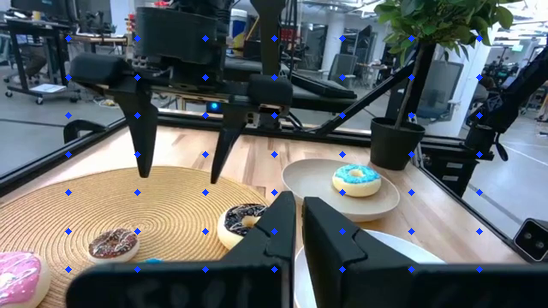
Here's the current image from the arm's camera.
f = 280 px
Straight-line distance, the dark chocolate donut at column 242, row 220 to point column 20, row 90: 489.2 cm.
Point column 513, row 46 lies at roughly 368.9 cm from the camera.
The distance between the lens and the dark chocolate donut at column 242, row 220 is 34.5 cm.
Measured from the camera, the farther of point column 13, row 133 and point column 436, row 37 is point column 13, row 133.
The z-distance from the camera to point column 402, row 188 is 60.6 cm.
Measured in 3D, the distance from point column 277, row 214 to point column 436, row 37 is 65.4 cm.
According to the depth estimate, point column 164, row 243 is 34.6 cm from the camera.
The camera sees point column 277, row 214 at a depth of 8.3 cm.
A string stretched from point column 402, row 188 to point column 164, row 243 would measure 49.1 cm.
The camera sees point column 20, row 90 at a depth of 370.4 cm.
